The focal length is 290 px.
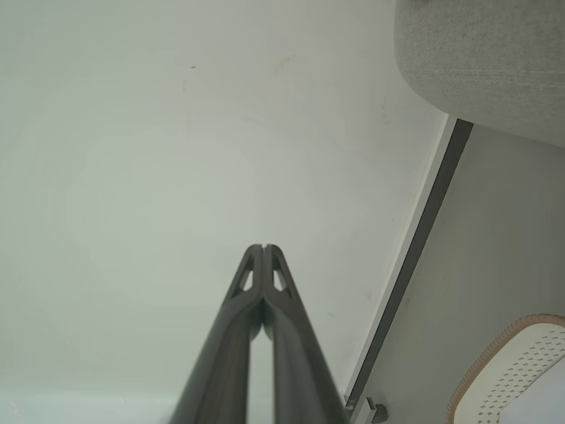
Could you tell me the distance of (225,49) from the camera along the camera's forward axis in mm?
550

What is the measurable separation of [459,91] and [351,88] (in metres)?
0.356

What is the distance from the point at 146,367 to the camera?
0.847 metres

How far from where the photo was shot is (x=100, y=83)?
0.542 metres

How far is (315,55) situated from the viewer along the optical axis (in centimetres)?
57.2

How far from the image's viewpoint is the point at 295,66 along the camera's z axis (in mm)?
576

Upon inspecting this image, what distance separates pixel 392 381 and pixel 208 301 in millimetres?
615

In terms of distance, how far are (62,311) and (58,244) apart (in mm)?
221

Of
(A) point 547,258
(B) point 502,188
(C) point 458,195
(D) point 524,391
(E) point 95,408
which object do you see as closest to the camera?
(D) point 524,391

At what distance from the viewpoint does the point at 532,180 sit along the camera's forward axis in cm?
52.1

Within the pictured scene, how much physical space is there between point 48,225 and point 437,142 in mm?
915

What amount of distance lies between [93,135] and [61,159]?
9.3 centimetres

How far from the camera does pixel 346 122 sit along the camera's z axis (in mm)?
627

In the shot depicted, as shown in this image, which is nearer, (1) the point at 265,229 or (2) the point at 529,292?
(2) the point at 529,292

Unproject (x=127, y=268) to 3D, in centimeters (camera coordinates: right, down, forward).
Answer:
(-40.0, 14.3, 70.3)

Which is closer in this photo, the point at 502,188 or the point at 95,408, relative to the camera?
the point at 502,188

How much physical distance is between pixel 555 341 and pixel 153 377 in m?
1.001

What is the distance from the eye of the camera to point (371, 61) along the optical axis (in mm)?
587

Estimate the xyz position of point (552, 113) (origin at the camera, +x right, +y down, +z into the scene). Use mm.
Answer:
(181, -66, 197)

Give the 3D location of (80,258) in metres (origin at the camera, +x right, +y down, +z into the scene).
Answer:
(-0.507, 0.114, 0.675)

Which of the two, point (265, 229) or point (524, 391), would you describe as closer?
point (524, 391)

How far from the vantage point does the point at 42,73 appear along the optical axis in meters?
0.519

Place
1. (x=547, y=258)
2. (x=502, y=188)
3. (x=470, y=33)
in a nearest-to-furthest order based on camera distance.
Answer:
(x=470, y=33)
(x=547, y=258)
(x=502, y=188)
